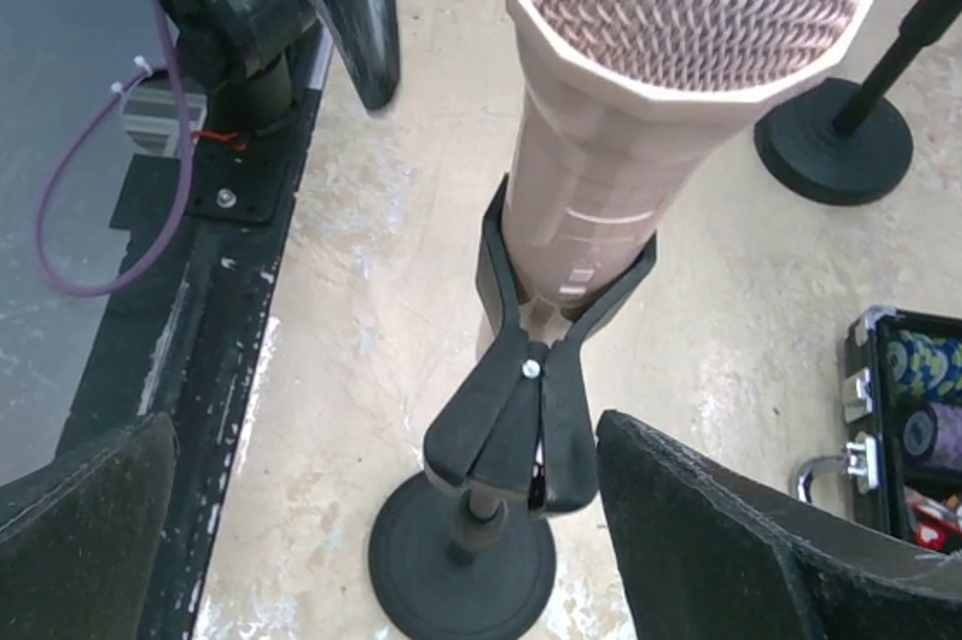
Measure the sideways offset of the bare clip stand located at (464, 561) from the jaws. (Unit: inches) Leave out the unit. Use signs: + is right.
+1.8
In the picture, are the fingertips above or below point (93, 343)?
below
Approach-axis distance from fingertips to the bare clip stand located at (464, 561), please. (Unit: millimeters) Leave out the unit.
121
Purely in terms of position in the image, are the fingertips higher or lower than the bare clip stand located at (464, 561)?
higher
